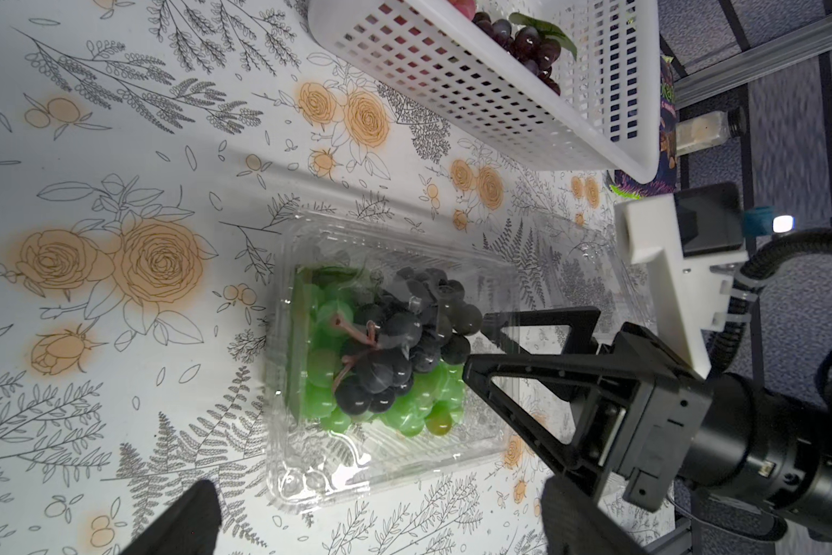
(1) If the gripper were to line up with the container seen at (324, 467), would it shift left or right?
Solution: left
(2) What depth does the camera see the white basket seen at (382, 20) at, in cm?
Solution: roughly 20.6 cm
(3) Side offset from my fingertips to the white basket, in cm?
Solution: right: 0.4 cm
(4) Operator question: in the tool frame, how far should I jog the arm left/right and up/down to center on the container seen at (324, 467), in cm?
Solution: left: 3.3 cm and down: 12.1 cm
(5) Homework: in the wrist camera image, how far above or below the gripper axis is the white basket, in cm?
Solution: up: 12.0 cm
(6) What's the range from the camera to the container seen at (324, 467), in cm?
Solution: roughly 24.1 cm
